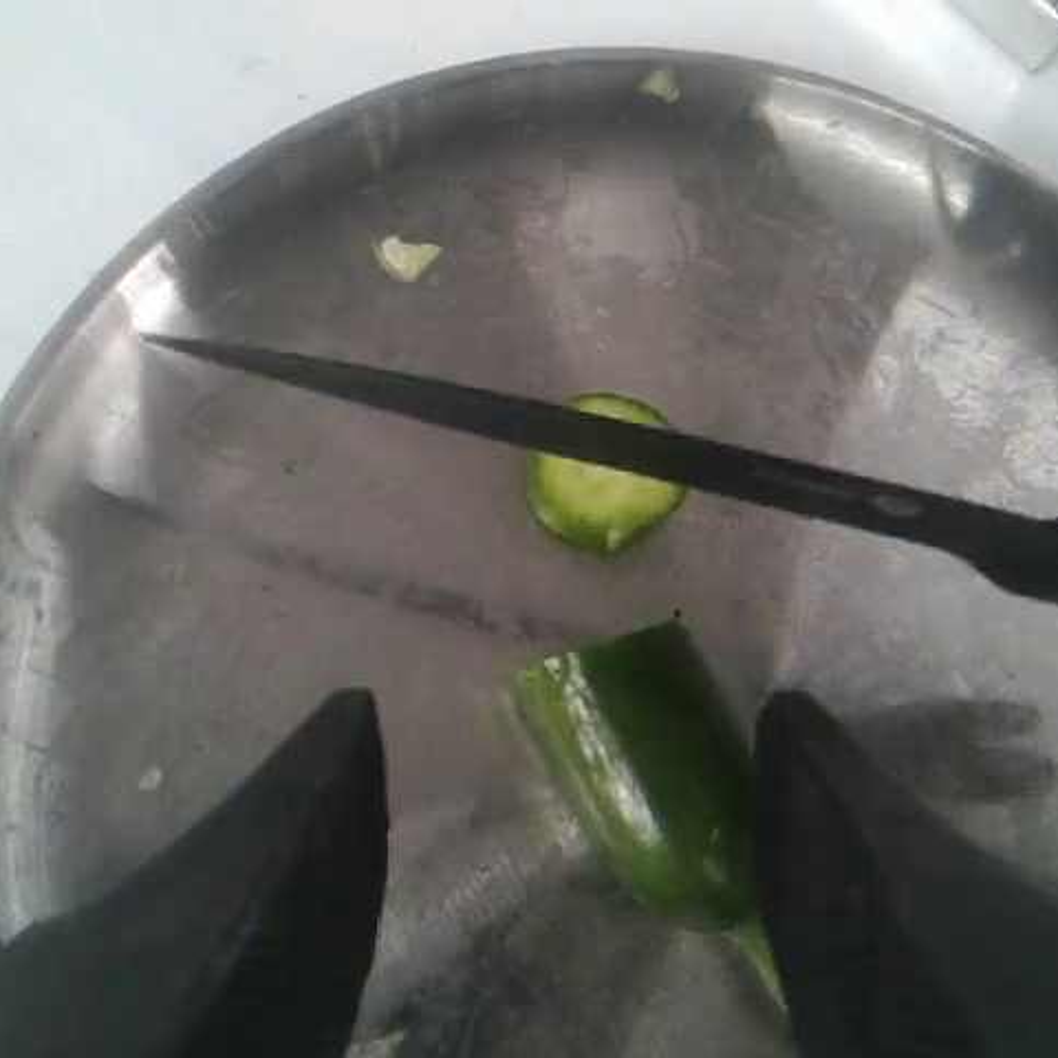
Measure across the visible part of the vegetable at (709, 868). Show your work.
Actual size ~ 6.4 cm
Edges: (588, 646), (779, 996)
Size in the image = sqrt((779 - 588)**2 + (996 - 646)**2) = 399 px
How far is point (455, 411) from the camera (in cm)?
18.5
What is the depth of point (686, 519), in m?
0.196
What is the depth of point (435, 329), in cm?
19.7
